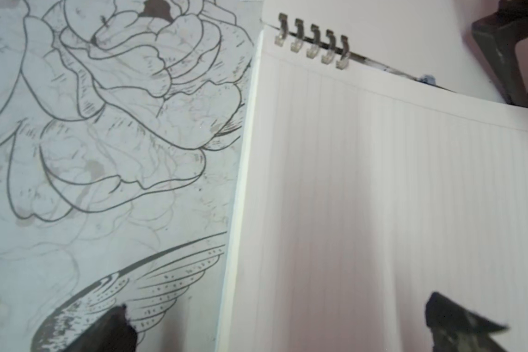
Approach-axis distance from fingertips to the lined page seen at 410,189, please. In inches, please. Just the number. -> 3.5
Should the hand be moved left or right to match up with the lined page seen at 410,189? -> right
